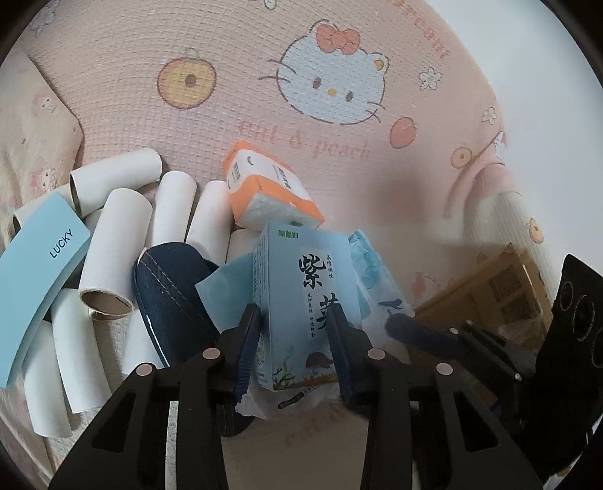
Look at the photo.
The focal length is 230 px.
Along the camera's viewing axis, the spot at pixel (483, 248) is 40.7 centimeters out.
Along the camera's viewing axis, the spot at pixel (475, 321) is 19.1 centimeters out.
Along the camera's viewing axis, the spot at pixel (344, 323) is 10.1 centimeters out.
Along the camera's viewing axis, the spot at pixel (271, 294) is 11.9 centimeters out.
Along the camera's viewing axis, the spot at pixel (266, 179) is 19.2 centimeters out.
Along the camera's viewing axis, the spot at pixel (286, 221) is 20.9 centimeters out.
